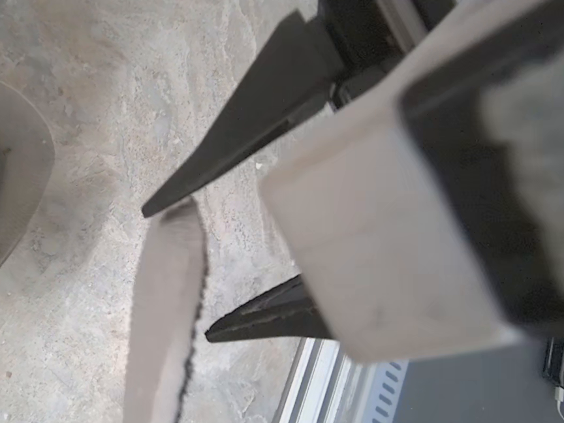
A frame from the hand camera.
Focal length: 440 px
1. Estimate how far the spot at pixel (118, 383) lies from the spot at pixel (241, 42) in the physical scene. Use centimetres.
27.4 centimetres
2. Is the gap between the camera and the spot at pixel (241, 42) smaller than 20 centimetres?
no
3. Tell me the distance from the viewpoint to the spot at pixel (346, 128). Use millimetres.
73 millimetres
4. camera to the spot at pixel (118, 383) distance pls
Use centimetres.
27.1 centimetres
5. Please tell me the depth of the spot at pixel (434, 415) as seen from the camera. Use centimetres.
50.4 centimetres
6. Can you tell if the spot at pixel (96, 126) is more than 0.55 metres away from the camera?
no
